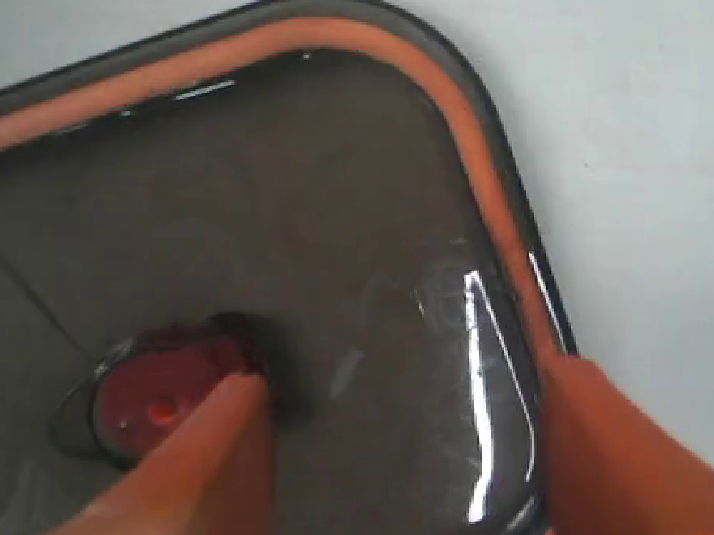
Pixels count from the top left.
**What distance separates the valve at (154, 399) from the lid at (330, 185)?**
2.4 inches

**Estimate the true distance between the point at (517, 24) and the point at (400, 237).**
2.2 inches

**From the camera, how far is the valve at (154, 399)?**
7.0 inches

